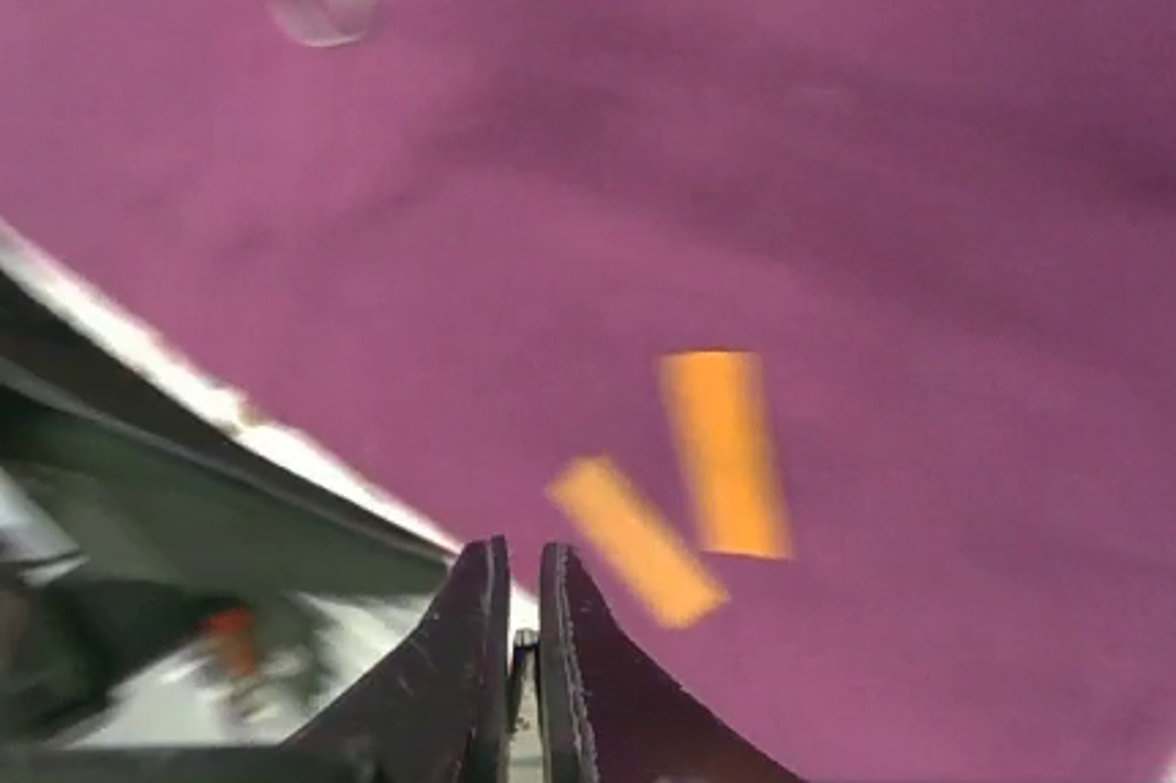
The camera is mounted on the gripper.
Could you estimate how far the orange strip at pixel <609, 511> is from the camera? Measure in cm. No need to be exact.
The orange strip at pixel <609, 511> appears at a camera distance of 33 cm.
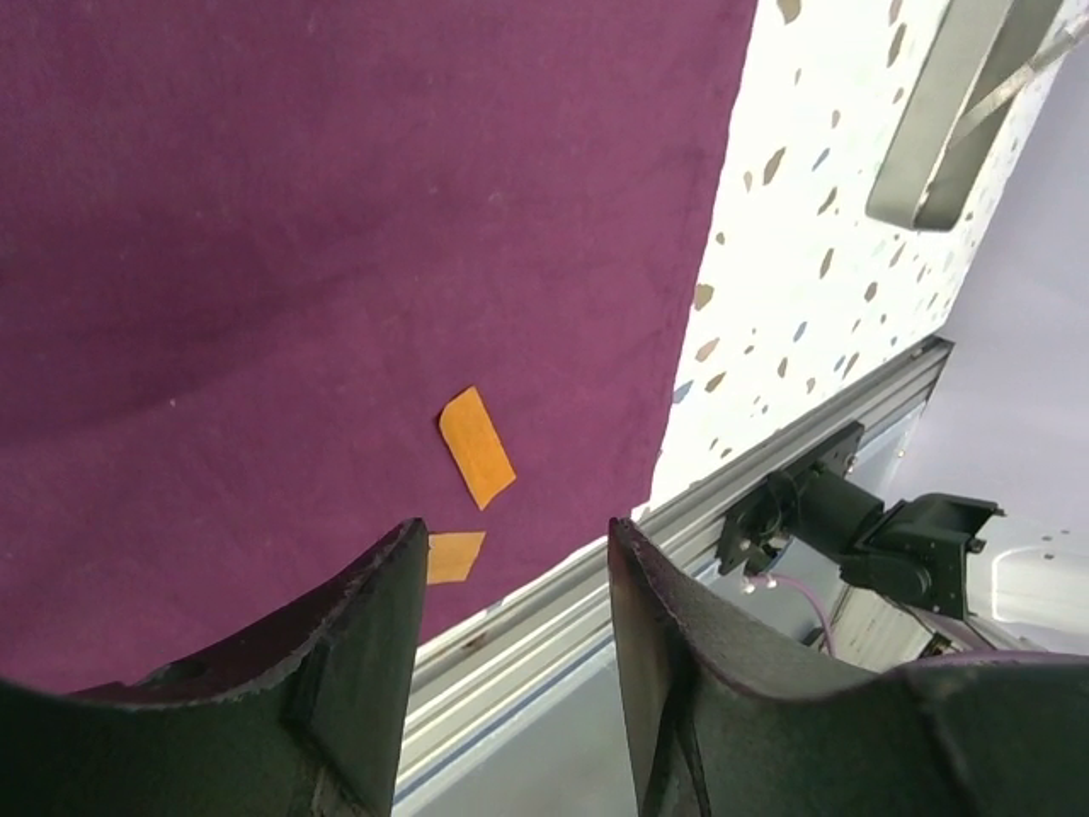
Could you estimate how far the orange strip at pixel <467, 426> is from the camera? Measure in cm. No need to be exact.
The orange strip at pixel <467, 426> appears at a camera distance of 25 cm.
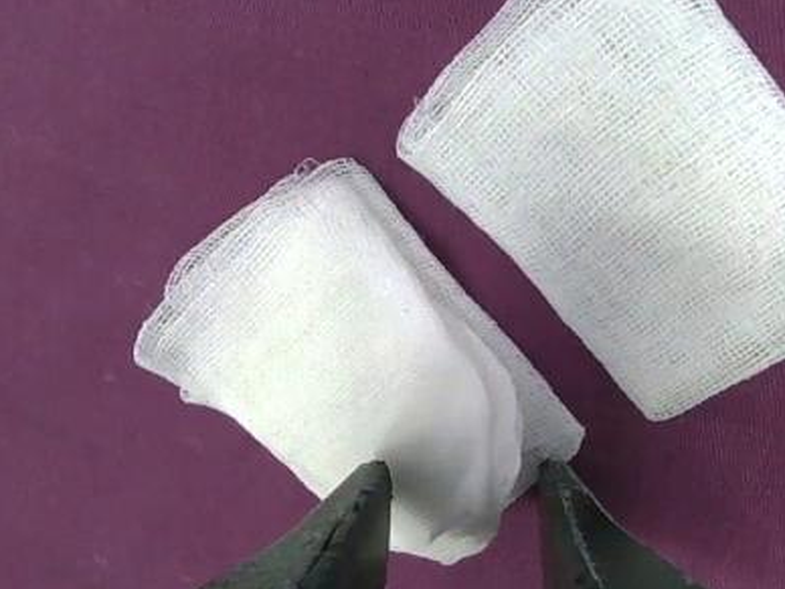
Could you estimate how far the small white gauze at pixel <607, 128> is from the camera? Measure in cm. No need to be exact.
The small white gauze at pixel <607, 128> appears at a camera distance of 12 cm.
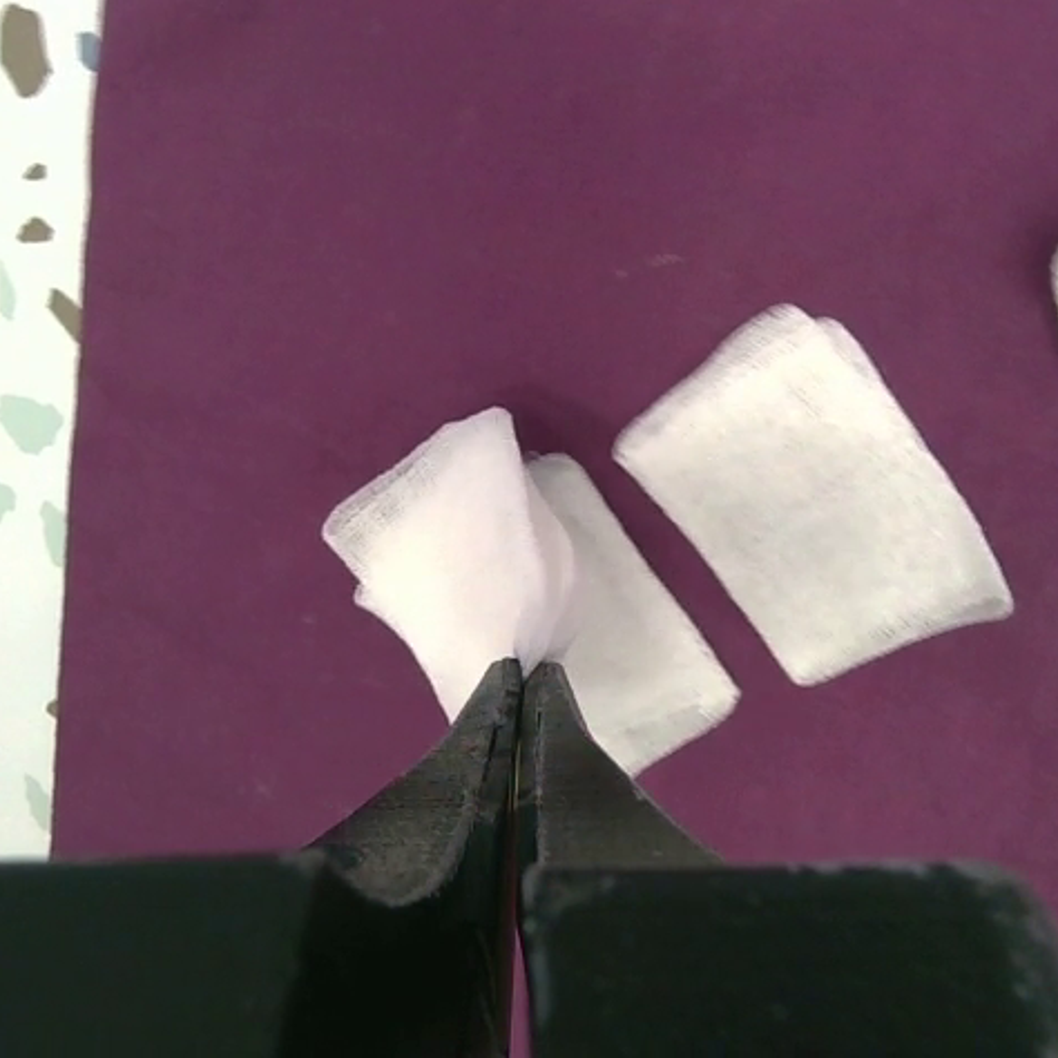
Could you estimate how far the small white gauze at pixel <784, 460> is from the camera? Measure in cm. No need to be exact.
The small white gauze at pixel <784, 460> appears at a camera distance of 17 cm.
